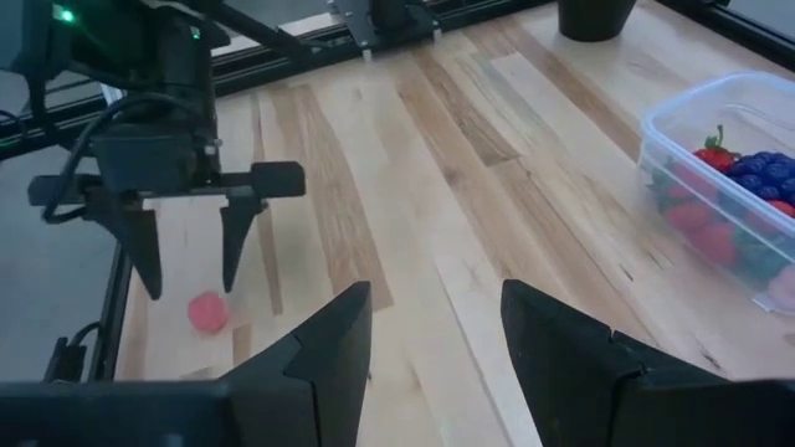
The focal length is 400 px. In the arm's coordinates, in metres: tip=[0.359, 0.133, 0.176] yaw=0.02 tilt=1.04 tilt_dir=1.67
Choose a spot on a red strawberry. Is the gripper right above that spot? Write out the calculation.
Red strawberry: at (711, 241)
Spot straight below the gripper: (453, 442)
Offset right in the image ≈ 0.202 m
Offset up in the image ≈ 0.125 m
Image right, in the arm's axes = (cos(yaw), sin(yaw)) = (cos(0.02), sin(0.02)) = (1.000, 0.020)
Image up, in the arm's axes = (-sin(yaw), cos(yaw)) = (-0.020, 1.000)
Move = offset right * image right + offset up * image up = 0.202 * (1.000, 0.020) + 0.125 * (-0.020, 1.000) = (0.200, 0.129) m
Goal = tip + move = (0.359, 0.133) + (0.200, 0.129) = (0.559, 0.262) m
Distance to move = sqrt(0.200^2 + 0.129^2) = 0.238 m
Lined up (within 0.02 m)? 0.238 >= 0.02, so no
